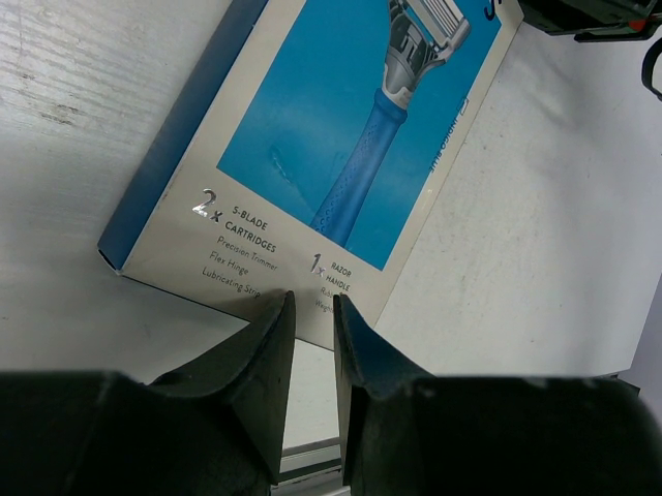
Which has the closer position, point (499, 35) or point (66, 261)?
point (66, 261)

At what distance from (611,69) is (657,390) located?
588 mm

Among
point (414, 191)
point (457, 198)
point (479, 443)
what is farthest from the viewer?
point (457, 198)

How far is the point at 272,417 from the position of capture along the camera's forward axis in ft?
0.310

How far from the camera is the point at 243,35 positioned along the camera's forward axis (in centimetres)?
11.9

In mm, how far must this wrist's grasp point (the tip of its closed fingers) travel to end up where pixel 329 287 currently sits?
14

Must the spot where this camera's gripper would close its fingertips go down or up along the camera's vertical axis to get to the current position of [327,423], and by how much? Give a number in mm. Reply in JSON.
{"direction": "down", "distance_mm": 79}

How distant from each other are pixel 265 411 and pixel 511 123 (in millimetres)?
267

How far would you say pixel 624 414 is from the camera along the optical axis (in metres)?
0.031

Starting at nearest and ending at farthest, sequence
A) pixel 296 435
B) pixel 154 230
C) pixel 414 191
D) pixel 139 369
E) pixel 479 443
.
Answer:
pixel 479 443
pixel 154 230
pixel 139 369
pixel 414 191
pixel 296 435

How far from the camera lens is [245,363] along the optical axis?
0.268 feet

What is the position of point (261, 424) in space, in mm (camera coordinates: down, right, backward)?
(33, -13, -78)

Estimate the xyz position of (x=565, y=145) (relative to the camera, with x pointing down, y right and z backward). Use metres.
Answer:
(-0.089, 0.196, -0.335)

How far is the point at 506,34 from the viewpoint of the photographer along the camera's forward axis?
0.193 meters

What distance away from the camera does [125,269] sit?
112 millimetres

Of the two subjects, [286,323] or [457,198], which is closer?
[286,323]

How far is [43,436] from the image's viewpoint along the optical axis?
0.030m

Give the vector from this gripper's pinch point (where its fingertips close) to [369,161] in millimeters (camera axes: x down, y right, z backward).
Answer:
(-53, 21, -9)

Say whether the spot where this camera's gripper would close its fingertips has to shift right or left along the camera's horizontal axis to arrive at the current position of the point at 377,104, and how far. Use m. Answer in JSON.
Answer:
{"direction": "right", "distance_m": 0.023}

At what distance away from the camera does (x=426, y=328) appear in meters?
0.270

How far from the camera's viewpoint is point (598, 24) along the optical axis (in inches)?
7.76

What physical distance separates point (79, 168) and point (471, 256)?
239 mm

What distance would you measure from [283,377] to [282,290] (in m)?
0.039

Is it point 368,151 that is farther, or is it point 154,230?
point 368,151

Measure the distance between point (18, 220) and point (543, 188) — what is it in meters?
0.341

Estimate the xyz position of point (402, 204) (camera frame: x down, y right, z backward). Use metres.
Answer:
(-0.021, 0.032, -0.177)

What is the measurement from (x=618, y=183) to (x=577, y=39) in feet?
0.885
